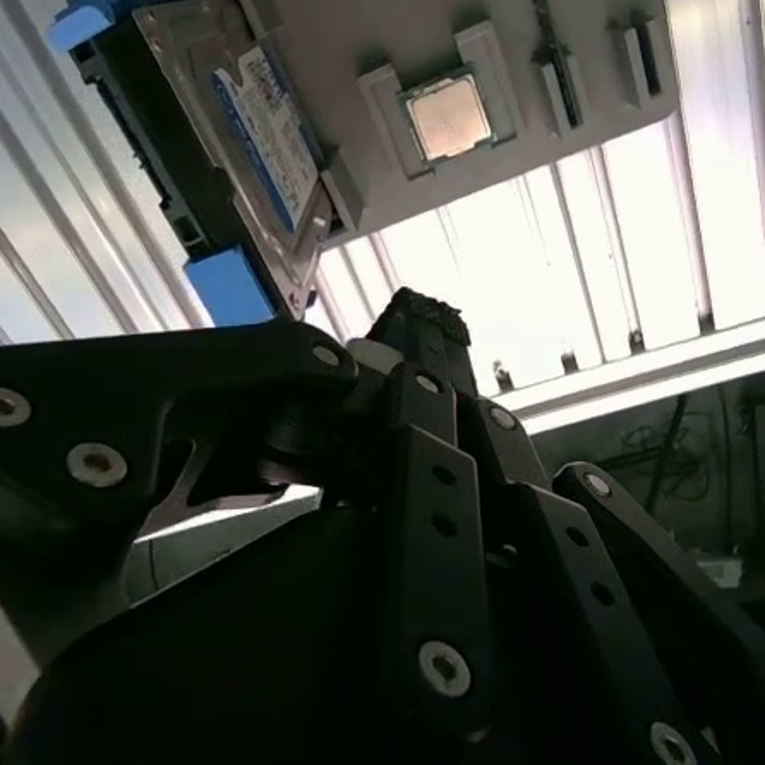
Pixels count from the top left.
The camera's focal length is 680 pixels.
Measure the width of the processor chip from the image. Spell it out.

Three centimetres

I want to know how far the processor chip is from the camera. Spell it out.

Thirty-two centimetres

